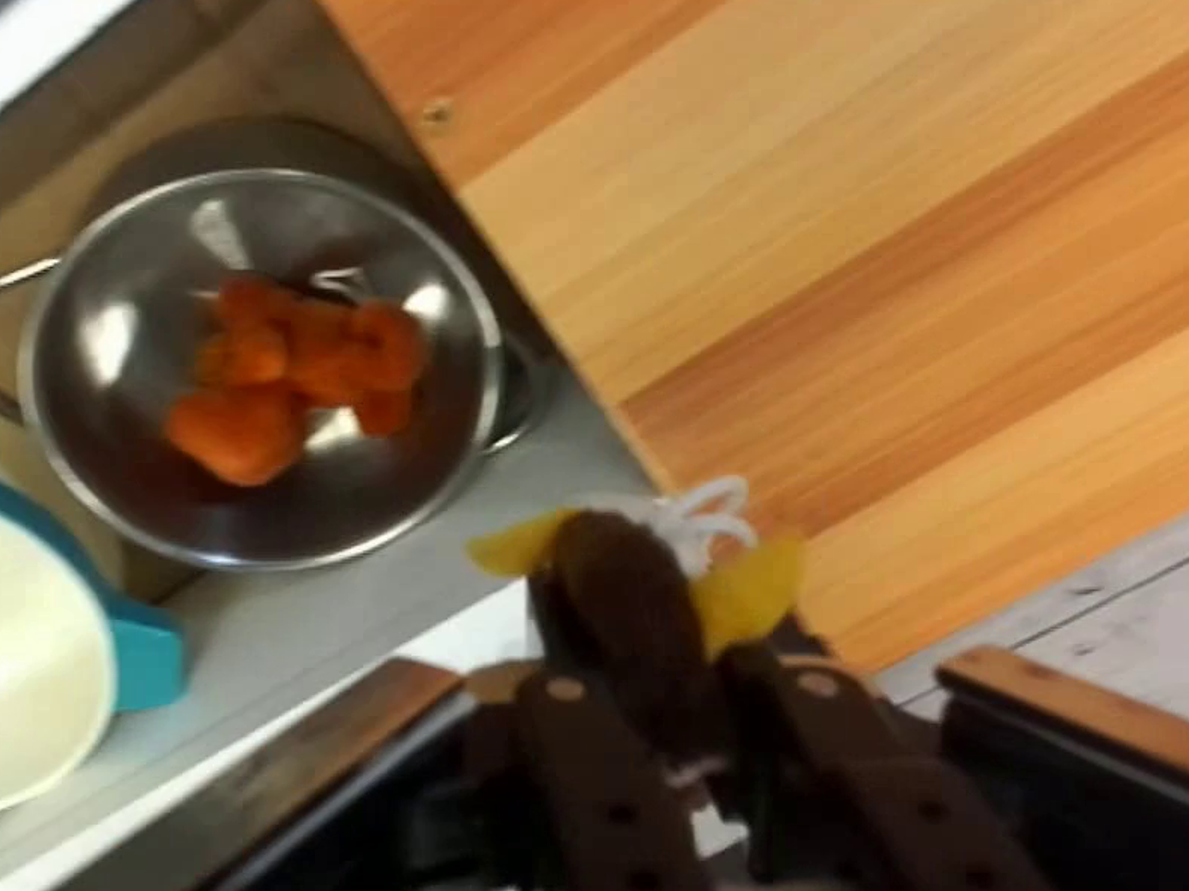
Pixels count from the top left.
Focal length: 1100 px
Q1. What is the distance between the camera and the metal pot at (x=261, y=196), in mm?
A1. 277 millimeters

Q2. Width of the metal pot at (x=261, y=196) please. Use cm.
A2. 12 centimeters

